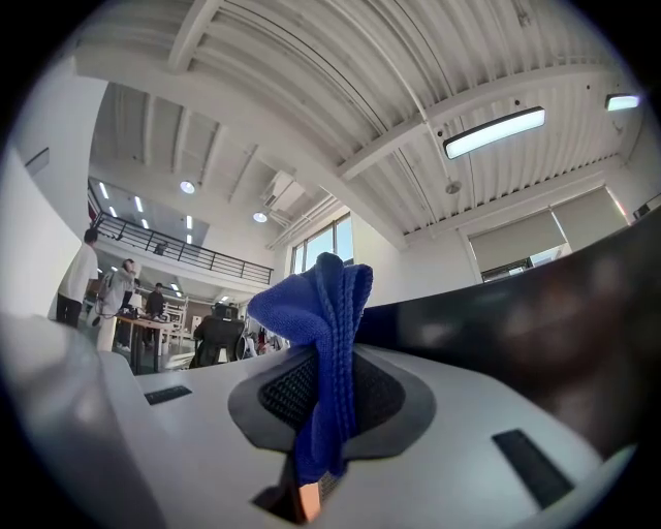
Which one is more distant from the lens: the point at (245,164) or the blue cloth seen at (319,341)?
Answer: point at (245,164)
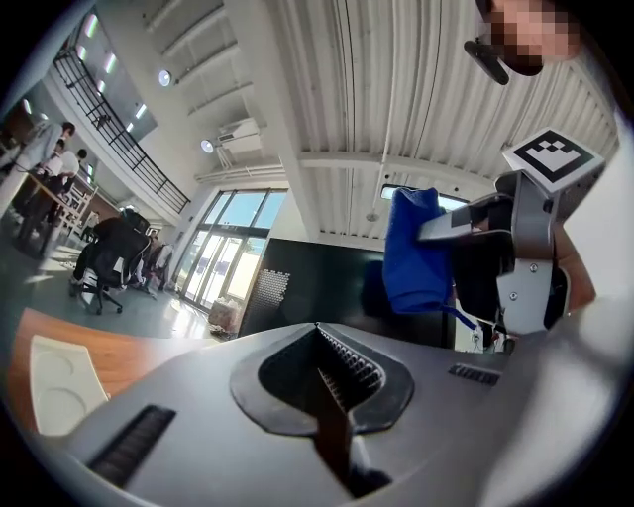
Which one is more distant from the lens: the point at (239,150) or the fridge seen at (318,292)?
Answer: point at (239,150)
